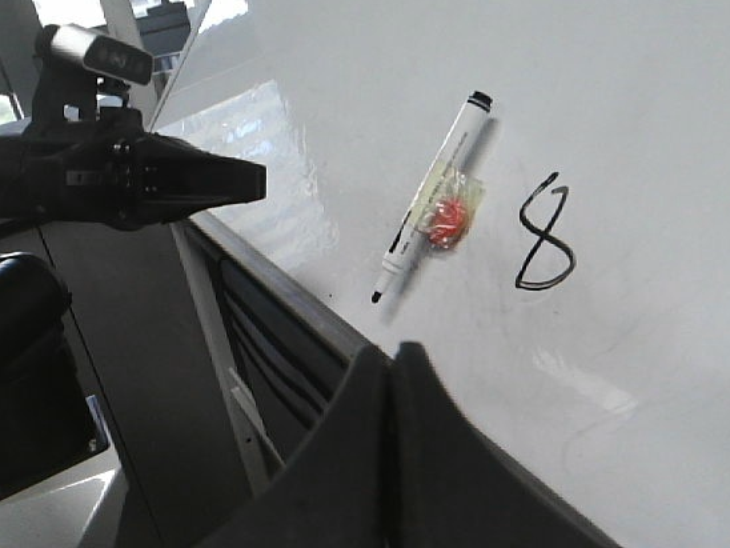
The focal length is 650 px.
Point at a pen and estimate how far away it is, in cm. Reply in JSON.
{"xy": [464, 134], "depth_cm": 40.5}
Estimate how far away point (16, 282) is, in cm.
46.8
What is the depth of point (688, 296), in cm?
26.8
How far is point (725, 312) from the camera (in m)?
0.255
